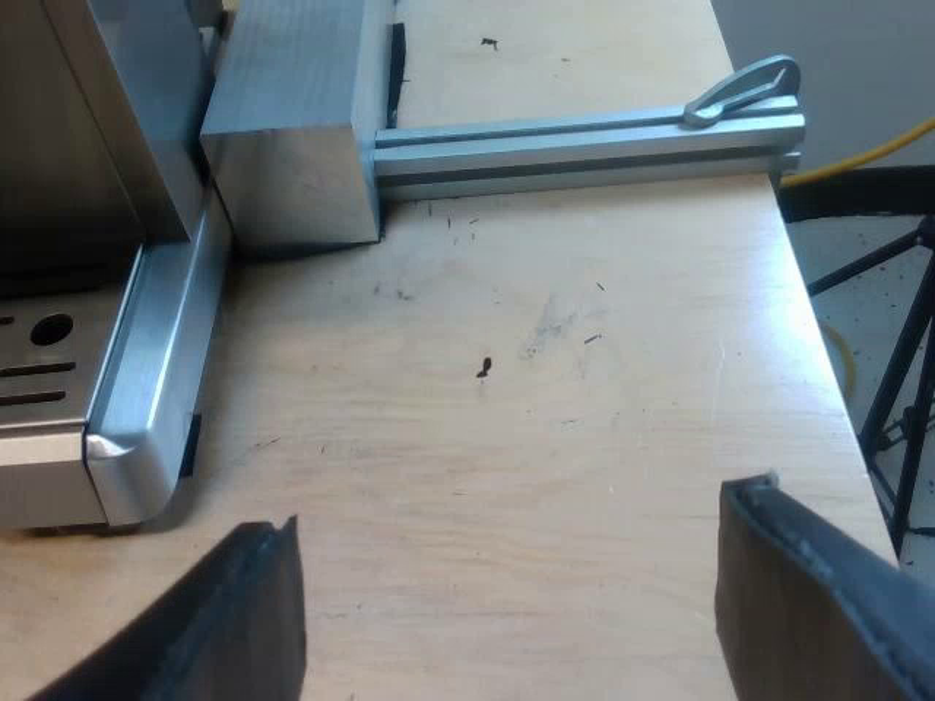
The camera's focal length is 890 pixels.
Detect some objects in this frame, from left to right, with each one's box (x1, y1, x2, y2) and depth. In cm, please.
- stainless steel coffee machine: [0, 0, 231, 527]; 43.2 cm
- metal box: [202, 0, 393, 253]; 45.4 cm
- aluminum rail: [373, 55, 805, 202]; 49.8 cm
- black metal stool: [779, 166, 935, 555]; 155.7 cm
- yellow cable: [780, 118, 935, 187]; 97.5 cm
- yellow cable: [820, 321, 858, 403]; 142.7 cm

